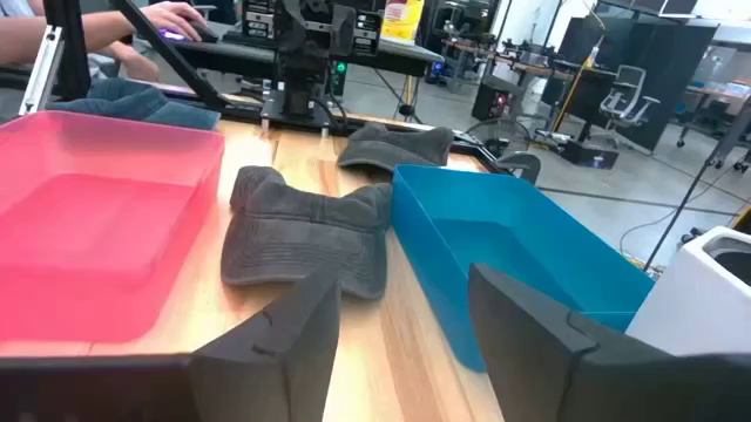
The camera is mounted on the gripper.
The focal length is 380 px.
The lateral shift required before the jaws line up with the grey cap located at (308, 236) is 7 cm to the left.
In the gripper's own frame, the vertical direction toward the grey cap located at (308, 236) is down.
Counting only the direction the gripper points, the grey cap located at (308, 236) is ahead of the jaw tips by 20 cm.
